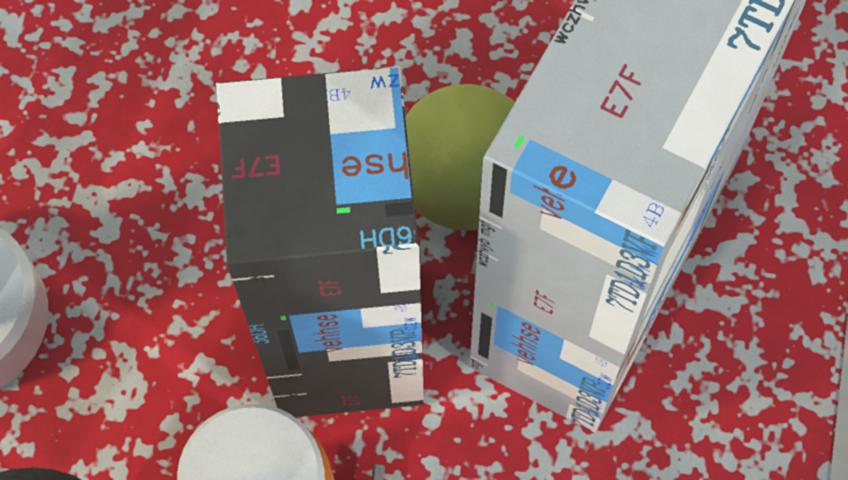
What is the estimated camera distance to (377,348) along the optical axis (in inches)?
25.34

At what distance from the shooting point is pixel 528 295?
0.610m

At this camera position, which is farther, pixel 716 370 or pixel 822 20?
pixel 822 20

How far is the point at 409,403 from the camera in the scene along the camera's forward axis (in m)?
0.725

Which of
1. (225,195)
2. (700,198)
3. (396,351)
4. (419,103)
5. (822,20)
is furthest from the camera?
(822,20)

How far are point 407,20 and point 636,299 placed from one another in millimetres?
288

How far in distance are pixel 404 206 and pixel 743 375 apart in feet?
0.827

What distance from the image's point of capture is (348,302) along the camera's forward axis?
0.589m

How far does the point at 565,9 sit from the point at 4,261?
0.297m

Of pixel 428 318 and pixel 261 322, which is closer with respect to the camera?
pixel 261 322

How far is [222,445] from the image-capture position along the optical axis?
0.620 m

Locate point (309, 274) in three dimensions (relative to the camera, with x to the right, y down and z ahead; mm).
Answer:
(-39, 12, 557)

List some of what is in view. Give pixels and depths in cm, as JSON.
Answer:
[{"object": "box", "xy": [611, 186], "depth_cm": 51.3}]

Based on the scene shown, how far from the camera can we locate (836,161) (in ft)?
2.533

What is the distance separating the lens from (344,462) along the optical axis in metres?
0.721

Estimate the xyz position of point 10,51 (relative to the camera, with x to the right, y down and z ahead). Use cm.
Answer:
(-20.4, -9.3, 79.7)

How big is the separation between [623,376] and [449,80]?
0.175m

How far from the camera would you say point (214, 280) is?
0.753 metres
